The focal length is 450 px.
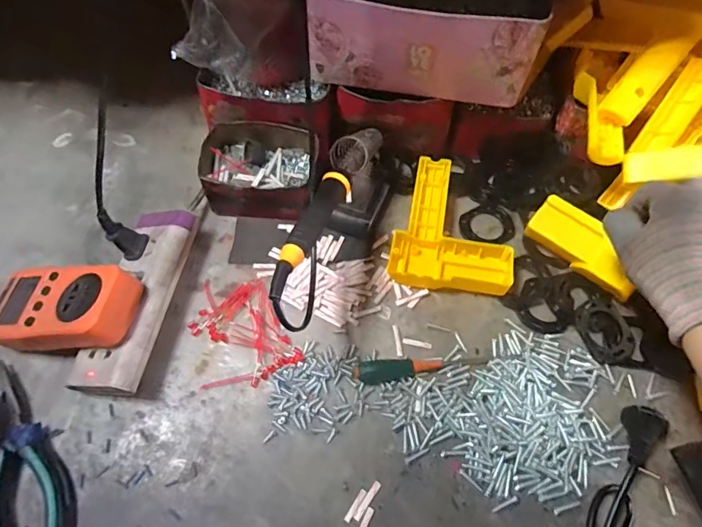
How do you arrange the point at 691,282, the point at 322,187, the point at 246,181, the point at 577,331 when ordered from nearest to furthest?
the point at 691,282 < the point at 322,187 < the point at 577,331 < the point at 246,181

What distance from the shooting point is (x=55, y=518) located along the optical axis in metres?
0.327

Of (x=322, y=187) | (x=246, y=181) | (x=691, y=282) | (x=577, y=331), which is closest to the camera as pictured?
(x=691, y=282)

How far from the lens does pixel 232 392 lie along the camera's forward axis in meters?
0.387

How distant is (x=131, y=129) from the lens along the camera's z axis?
1.783 ft

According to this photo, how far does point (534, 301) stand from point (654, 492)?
17.8 centimetres

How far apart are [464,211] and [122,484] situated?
1.305 ft

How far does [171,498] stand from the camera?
34.7 centimetres

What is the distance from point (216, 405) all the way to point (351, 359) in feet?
0.396

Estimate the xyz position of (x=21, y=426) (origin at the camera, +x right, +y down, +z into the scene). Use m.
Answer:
(-0.257, 0.127, 0.359)

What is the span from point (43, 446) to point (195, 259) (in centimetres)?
19.3

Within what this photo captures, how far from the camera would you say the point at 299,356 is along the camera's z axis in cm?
39.8

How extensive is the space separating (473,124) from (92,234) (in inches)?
16.34

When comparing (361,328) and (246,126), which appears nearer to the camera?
(361,328)

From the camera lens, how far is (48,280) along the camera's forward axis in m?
0.380

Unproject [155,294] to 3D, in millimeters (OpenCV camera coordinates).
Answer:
(-168, 26, 390)

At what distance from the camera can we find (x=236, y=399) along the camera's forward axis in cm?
38.4

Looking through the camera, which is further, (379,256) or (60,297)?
(379,256)

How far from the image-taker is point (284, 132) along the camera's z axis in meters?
0.493

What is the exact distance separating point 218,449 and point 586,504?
0.293 m

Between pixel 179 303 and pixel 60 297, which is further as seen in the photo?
pixel 179 303

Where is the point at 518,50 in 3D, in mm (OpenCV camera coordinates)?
(148, -187, 388)

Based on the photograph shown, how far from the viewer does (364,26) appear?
391mm
